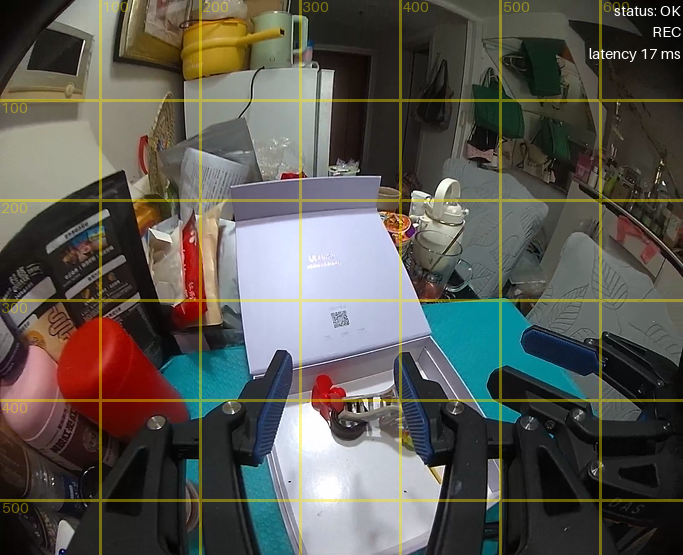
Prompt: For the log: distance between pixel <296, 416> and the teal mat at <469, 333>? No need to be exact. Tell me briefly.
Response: About 293 millimeters.

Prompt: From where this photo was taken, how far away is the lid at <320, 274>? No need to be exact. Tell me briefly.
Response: I'd say 329 millimeters.

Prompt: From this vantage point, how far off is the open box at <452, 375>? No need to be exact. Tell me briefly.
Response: Around 279 millimeters.

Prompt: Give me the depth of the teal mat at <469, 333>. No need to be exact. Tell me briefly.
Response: 387 millimeters from the camera.

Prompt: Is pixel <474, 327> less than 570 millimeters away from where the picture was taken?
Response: yes

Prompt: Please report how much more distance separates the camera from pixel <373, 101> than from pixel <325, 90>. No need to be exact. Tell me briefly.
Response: I'd say 2181 millimeters.

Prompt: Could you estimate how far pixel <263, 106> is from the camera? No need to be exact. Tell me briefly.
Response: I'd say 673 millimeters.

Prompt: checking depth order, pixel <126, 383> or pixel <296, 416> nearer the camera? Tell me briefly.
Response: I'd say pixel <126, 383>.

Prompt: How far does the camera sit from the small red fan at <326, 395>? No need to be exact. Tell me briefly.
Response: I'd say 270 millimeters.

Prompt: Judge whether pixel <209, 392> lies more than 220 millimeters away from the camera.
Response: yes

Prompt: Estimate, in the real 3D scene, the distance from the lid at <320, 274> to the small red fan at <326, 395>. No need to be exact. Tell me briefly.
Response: Roughly 148 millimeters.

